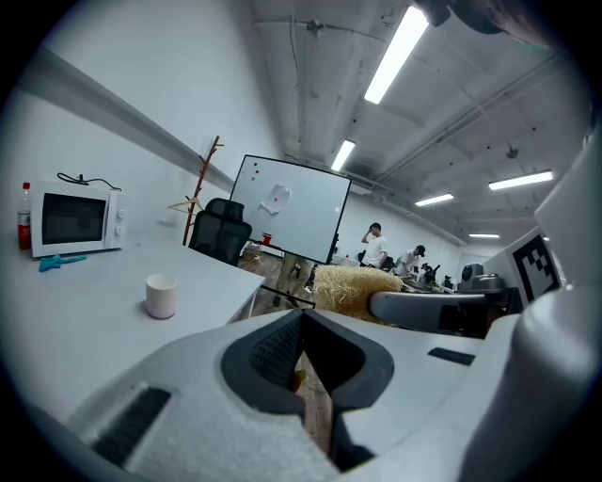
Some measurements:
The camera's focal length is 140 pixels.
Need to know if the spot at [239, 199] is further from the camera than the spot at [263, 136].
no
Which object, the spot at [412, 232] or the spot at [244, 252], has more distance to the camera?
Out of the spot at [412, 232] and the spot at [244, 252], the one further from the camera is the spot at [412, 232].
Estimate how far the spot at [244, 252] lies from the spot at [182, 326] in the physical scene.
From the spot at [182, 326] to the spot at [244, 252] it is 3.14 metres.
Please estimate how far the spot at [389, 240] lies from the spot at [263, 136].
A string stretched from the spot at [389, 240] to the spot at [263, 136] would measure 4.47 metres.
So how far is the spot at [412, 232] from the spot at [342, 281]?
The spot at [412, 232] and the spot at [342, 281] sit about 5.47 metres from each other.
